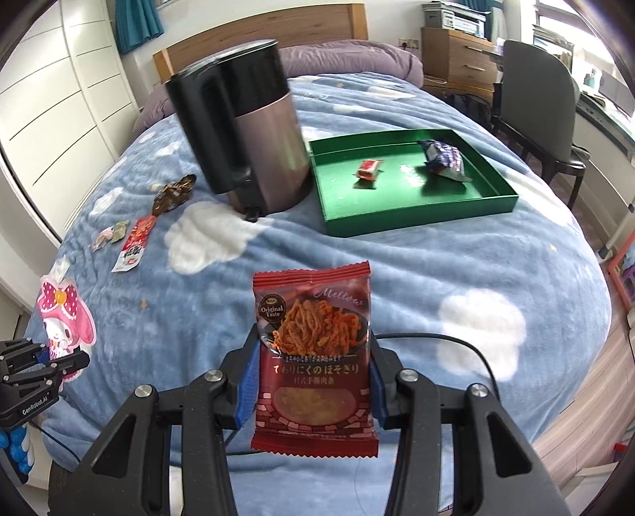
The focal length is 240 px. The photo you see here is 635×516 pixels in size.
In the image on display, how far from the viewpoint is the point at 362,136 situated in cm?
39.8

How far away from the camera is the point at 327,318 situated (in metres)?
0.100

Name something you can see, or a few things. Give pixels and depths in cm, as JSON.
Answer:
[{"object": "bin", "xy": [246, 135], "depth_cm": 24.9}, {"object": "red packet", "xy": [314, 357], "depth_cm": 9.5}, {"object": "green tray", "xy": [413, 206], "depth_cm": 26.7}]

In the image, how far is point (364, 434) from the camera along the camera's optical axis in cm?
7.9

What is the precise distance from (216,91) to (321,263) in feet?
0.724

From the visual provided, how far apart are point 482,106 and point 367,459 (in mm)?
1828

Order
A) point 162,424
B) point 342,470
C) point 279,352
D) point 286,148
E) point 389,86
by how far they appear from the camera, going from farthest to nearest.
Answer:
point 389,86 > point 286,148 > point 342,470 > point 279,352 > point 162,424

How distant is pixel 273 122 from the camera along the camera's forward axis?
25.4 centimetres

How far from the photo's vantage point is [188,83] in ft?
0.486

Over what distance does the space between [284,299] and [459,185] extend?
359 millimetres

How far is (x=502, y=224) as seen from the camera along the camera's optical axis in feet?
0.852

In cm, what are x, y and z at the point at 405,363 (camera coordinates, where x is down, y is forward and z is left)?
(8.7, 19.4, -8.5)

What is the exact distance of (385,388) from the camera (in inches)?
2.85

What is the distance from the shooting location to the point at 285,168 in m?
0.311

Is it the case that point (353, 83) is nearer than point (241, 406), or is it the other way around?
point (241, 406)

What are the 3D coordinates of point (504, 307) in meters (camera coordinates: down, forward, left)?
(0.046, 0.200, -0.210)

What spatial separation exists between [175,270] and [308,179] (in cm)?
23.5

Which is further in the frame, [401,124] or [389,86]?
[389,86]
